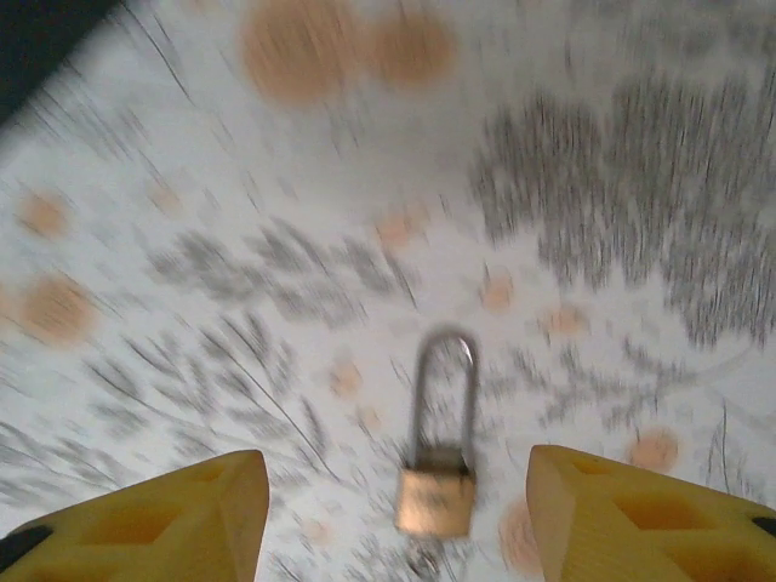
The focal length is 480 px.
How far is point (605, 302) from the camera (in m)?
0.186
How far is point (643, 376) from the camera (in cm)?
18.9
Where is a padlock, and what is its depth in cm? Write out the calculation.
Pixel: (435, 498)
Opposite edges: (431, 538), (457, 326)
Span in the image = √((457 − 431)² + (538 − 326)²) = 214 px
Actual span ≈ 8.3 cm
Depth = focal length × actual span ÷ span in the image = 480 × 8.3 ÷ 214 = 18.6 cm
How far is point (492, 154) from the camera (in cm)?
18.0
